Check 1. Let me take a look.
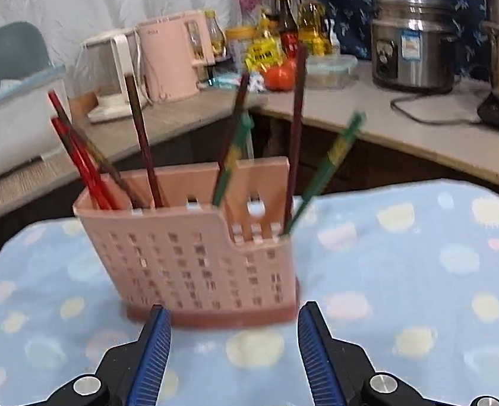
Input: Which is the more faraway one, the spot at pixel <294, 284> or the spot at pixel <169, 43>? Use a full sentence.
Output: Comparing the spot at pixel <169, 43> and the spot at pixel <294, 284>, the more distant object is the spot at pixel <169, 43>.
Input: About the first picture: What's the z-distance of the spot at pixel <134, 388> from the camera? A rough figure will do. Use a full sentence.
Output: Along the camera's viewing axis, the spot at pixel <134, 388> is 8 cm out.
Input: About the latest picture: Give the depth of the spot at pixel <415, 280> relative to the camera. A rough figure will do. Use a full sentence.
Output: Measured from the camera, the spot at pixel <415, 280> is 35 cm away.
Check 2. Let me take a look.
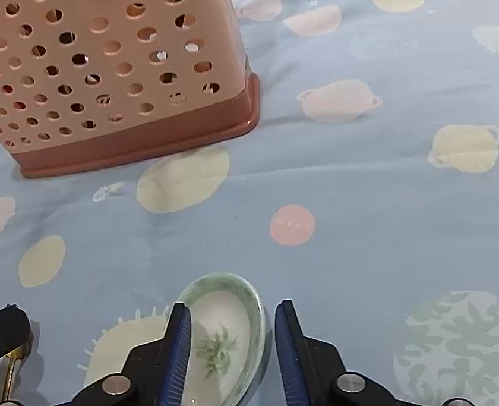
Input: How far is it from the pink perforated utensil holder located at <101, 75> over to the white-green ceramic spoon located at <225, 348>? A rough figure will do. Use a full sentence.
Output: distance from the pink perforated utensil holder located at <101, 75> to the white-green ceramic spoon located at <225, 348> is roughly 15 cm
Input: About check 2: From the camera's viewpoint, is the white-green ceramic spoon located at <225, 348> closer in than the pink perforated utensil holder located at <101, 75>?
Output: yes
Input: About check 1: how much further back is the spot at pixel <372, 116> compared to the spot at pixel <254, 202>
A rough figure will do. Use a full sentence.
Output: Measured from the camera, the spot at pixel <372, 116> sits behind the spot at pixel <254, 202> by 42 cm.
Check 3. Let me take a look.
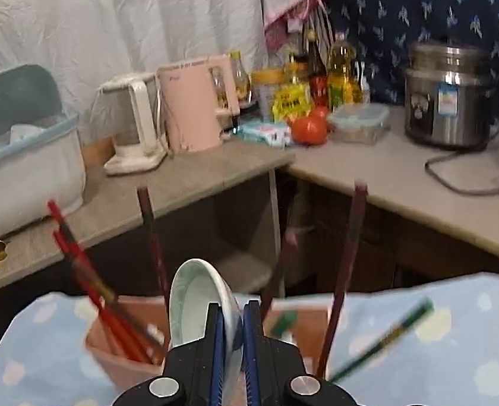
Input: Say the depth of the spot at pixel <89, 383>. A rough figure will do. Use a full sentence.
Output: The photo places the spot at pixel <89, 383> at a depth of 37 cm.
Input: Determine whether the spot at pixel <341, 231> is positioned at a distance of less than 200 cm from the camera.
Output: yes
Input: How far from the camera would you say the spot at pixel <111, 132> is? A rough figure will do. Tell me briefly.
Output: The depth of the spot at pixel <111, 132> is 96 cm.
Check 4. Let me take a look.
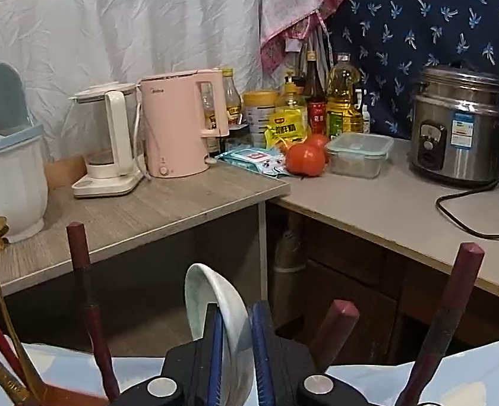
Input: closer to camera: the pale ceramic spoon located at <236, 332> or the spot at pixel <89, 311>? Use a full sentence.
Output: Depth-wise, of the pale ceramic spoon located at <236, 332> and the spot at pixel <89, 311>, the nearer is the pale ceramic spoon located at <236, 332>.
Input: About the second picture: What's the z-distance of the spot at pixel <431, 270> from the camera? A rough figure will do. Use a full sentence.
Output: The distance between the lens and the spot at pixel <431, 270> is 13 cm.
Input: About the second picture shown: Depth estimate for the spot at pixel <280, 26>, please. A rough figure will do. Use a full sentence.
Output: The estimated depth of the spot at pixel <280, 26> from the camera is 27 cm.
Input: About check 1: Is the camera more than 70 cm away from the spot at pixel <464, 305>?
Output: no
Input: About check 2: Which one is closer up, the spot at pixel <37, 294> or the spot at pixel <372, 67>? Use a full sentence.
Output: Weighing the spot at pixel <37, 294> against the spot at pixel <372, 67> for camera distance, the nearer is the spot at pixel <37, 294>.
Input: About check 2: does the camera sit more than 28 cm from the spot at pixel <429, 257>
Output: no
